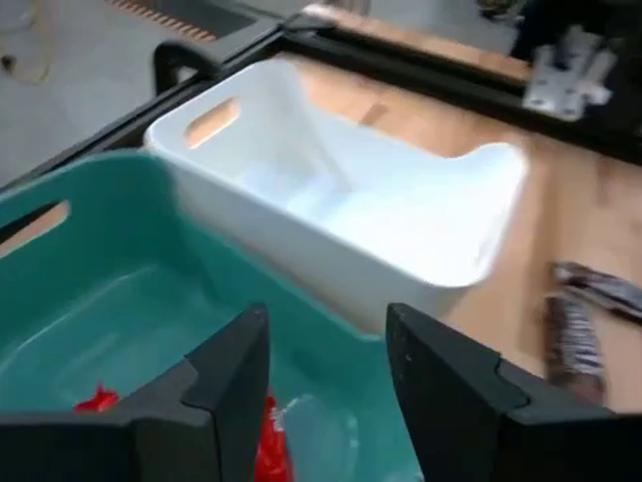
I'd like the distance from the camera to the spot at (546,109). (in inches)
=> About 17.6 inches
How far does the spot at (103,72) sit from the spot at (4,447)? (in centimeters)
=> About 249.6 centimeters
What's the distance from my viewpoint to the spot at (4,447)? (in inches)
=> About 1.3 inches
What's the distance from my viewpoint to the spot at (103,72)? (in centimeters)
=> About 211.3 centimeters
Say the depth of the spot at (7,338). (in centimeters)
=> About 20.9 centimeters
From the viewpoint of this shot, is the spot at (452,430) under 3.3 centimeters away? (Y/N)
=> N
